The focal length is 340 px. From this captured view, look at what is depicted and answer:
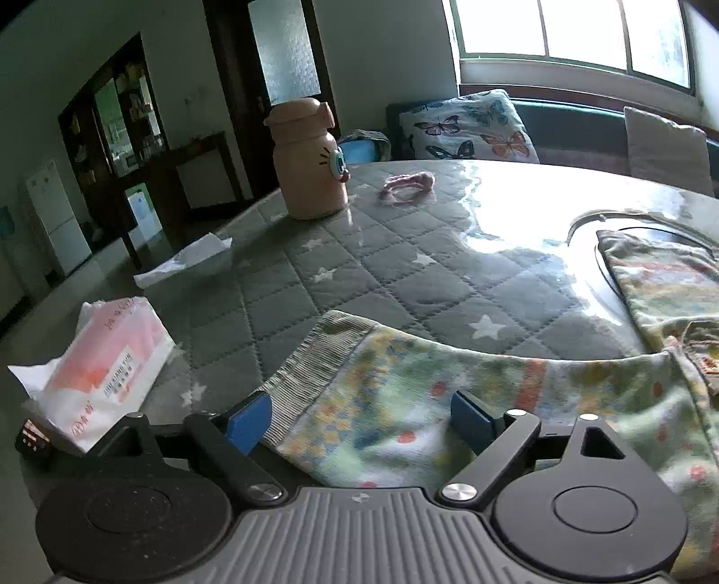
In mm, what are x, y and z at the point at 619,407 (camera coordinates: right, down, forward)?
(137, 49, 134)

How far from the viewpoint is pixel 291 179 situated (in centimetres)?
37.6

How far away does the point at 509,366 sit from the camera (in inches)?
6.88

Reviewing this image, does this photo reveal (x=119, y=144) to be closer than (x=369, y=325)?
No

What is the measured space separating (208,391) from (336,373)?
0.297 ft

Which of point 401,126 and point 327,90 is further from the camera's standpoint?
point 327,90

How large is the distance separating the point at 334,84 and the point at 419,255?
2.011 metres

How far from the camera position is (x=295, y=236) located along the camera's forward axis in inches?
14.72

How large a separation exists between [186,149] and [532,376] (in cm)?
291.5

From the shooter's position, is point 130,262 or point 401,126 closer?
point 401,126

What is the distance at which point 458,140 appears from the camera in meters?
1.366

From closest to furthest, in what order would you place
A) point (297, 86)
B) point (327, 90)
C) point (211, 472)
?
point (211, 472) → point (327, 90) → point (297, 86)

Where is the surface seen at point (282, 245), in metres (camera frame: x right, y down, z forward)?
(-0.089, -0.076, 0.359)

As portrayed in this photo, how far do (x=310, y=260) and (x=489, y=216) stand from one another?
19.9 centimetres

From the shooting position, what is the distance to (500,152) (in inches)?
52.35

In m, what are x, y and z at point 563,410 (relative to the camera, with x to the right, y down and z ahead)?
(0.105, 0.050, 0.147)

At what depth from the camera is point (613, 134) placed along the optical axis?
1218 mm

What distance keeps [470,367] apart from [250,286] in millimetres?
213

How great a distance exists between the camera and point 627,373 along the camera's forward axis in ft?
0.465

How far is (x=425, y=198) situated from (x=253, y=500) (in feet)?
1.327

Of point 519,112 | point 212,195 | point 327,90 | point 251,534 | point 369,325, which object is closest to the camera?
point 251,534

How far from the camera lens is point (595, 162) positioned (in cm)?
135.0

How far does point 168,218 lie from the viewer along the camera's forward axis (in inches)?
107.90
